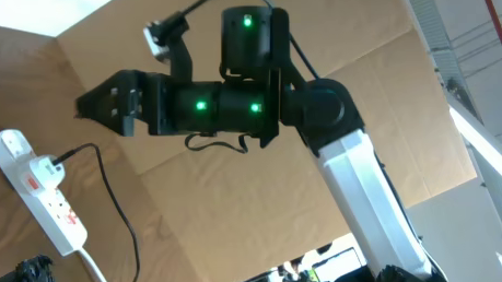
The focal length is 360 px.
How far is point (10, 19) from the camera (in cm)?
67.6
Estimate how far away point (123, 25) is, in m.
0.850
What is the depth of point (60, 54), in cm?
86.3
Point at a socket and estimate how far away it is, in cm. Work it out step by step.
Position in the image: (8, 145)
Edges: (6, 130), (83, 242)
Size in the image = √((83 - 6)² + (242 - 130)²) = 136 px
Actual size ≈ 20.3 cm
Depth = focal length · actual size / size in the image = 360 · 20.3 / 136 = 53.7 cm
